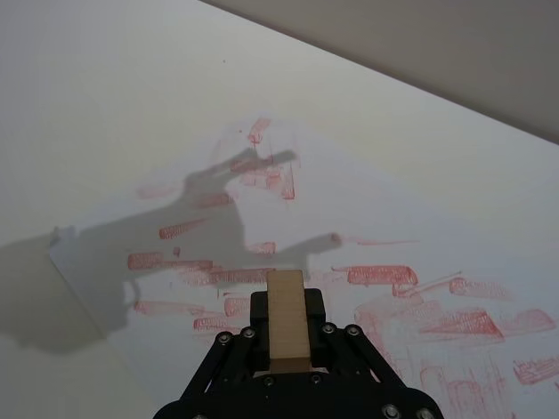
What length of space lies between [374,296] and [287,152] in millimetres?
135

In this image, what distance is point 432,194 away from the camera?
25.5cm

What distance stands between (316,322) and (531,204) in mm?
198

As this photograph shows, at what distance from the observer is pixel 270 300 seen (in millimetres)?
154

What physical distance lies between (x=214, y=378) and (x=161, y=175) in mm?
184

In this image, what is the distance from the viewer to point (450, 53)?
1.007 ft

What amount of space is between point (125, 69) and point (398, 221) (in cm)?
32.0

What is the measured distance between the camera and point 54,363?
183 mm

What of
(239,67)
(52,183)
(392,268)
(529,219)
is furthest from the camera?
(239,67)

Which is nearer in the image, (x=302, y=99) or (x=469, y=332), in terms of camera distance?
(x=469, y=332)

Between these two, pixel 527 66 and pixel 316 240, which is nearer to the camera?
pixel 316 240

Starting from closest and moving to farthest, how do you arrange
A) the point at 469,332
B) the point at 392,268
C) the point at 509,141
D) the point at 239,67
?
1. the point at 469,332
2. the point at 392,268
3. the point at 509,141
4. the point at 239,67

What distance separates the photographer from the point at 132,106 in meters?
0.330

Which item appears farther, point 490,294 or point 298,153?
point 298,153

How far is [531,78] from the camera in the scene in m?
0.276

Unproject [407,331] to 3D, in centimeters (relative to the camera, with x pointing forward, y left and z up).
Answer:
(19.2, -7.0, -6.7)

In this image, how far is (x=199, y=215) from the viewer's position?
246mm

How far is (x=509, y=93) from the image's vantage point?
0.293m

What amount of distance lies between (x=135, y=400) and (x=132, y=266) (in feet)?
0.261

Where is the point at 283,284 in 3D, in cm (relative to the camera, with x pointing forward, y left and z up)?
(15.9, -0.2, -3.4)

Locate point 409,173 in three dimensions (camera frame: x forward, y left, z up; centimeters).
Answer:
(26.9, -10.0, 2.8)

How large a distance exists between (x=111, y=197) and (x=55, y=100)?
16.1 centimetres

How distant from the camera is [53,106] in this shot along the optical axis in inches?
13.15
